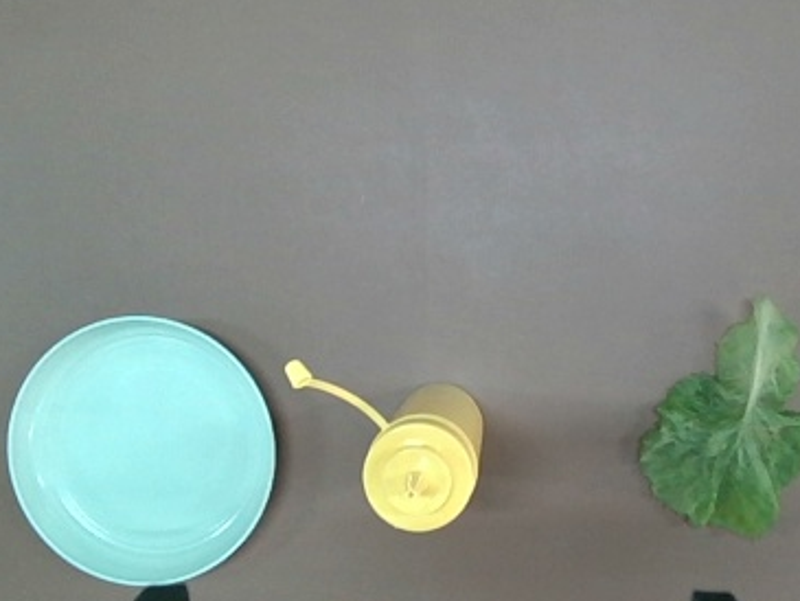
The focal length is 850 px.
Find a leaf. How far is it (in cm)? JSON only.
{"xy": [735, 433], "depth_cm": 60.6}
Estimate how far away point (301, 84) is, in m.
0.625
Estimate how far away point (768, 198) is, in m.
0.619
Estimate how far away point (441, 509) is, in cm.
46.7
